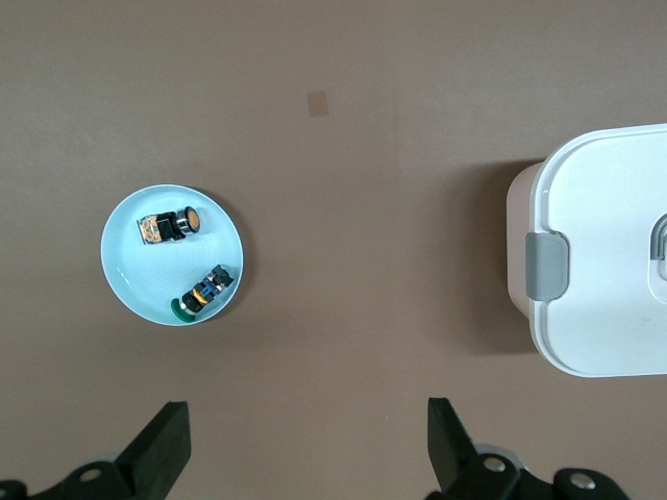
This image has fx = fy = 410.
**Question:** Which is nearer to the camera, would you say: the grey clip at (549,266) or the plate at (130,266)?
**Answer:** the grey clip

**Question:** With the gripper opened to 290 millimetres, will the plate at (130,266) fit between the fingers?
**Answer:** yes

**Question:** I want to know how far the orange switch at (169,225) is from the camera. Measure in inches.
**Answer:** 19.6 inches

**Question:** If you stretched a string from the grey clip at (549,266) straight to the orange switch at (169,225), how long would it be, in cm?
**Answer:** 42.6 centimetres

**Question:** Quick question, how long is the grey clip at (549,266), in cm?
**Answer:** 6.7 centimetres

